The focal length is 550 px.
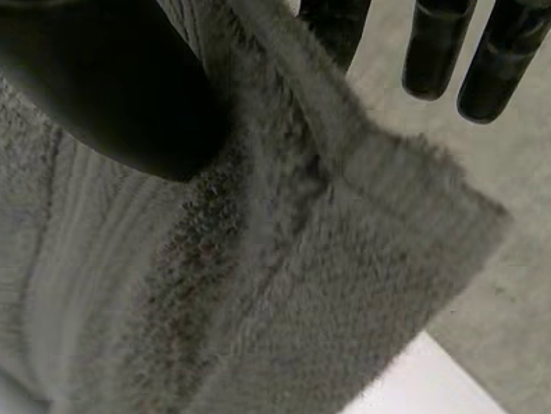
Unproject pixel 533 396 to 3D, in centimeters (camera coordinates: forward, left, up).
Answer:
(66.6, -32.0, -23.5)

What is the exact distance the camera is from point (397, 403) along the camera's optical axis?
54.1 centimetres

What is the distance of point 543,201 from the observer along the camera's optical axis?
0.646 m

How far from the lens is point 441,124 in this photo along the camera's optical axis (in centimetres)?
69.3

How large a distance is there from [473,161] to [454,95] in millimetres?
84

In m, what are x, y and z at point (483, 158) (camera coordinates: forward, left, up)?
(0.673, -0.253, 0.058)

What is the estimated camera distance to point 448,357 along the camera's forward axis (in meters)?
0.701

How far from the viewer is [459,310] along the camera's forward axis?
0.699 meters

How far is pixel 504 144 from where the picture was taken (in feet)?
2.168

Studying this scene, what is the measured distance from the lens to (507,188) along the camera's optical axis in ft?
2.174

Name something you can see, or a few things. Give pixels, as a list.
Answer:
- towel (245,329)

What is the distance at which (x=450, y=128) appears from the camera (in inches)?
27.12
